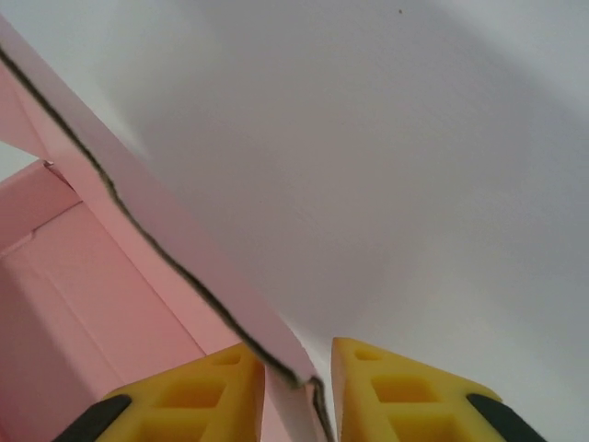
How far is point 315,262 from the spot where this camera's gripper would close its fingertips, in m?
0.099

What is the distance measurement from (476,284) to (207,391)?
14.9 cm

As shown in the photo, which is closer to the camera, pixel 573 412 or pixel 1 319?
pixel 573 412

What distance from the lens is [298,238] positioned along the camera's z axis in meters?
0.194

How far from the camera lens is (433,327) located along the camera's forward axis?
0.177m

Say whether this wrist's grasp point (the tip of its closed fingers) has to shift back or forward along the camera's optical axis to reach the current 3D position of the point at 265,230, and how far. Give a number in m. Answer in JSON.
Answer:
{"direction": "forward", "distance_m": 0.104}

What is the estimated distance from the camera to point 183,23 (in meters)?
0.223

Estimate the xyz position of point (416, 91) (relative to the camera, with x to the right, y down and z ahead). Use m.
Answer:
(0.064, -0.069, 0.192)

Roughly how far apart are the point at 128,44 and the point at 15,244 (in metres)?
0.140

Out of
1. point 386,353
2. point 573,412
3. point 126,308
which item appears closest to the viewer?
point 386,353

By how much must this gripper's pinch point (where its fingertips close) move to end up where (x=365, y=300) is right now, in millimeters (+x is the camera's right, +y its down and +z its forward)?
(35, 5, 91)

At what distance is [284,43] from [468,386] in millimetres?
200

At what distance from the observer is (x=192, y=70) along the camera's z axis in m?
0.218

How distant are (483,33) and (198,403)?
216 millimetres

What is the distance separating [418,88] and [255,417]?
7.00 inches

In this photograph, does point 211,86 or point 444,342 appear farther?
point 211,86

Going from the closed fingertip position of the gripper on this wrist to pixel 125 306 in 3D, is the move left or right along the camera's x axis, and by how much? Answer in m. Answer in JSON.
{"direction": "left", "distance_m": 0.098}

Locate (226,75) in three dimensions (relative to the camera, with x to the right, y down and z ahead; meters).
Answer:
(-0.041, -0.086, 0.213)

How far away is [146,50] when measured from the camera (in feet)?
0.739

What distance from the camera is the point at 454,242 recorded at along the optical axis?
0.591 ft

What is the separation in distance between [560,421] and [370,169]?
14.7cm

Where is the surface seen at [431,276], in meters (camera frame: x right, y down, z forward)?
(0.068, 0.028, 0.180)

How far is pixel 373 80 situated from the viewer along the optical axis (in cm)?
19.7

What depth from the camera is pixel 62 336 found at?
203mm

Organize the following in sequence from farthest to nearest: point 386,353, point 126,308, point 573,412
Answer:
1. point 126,308
2. point 573,412
3. point 386,353

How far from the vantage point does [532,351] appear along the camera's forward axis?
0.168 m
